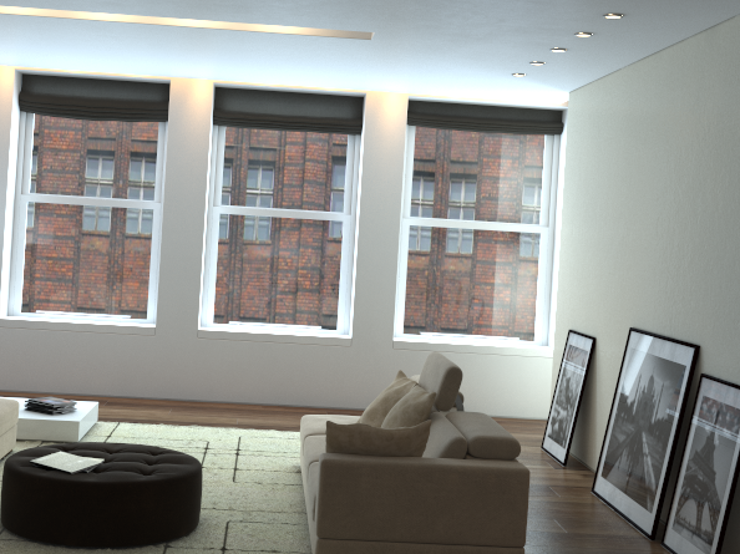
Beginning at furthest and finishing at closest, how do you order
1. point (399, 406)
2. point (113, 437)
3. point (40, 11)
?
point (113, 437) > point (40, 11) > point (399, 406)

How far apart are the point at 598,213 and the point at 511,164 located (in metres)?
2.48

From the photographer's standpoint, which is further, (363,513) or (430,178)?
(430,178)

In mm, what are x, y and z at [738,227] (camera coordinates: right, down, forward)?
(1979, -271, 6013)

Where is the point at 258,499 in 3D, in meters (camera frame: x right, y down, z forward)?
(-0.68, 1.34, 6.72)

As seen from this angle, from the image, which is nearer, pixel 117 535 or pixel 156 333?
pixel 117 535

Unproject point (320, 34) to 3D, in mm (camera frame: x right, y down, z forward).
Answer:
(-337, -1665, 7501)

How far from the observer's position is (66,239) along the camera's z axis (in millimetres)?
10519

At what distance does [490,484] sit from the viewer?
5306 mm

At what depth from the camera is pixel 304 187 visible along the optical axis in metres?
10.7

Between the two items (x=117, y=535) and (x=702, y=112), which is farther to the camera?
(x=702, y=112)

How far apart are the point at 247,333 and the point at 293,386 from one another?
0.67 meters

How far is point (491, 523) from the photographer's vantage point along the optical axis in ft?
17.4

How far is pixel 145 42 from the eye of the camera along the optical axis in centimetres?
818

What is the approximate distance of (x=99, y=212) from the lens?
10.5 meters

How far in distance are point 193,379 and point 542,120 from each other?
13.8ft

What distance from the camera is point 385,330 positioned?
10503 mm

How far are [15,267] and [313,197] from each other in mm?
2936

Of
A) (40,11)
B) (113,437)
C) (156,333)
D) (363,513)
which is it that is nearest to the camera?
(363,513)

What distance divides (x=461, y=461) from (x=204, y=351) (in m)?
5.34

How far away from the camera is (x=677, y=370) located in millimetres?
6663

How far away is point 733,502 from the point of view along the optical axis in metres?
5.92

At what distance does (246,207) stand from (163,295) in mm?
1187
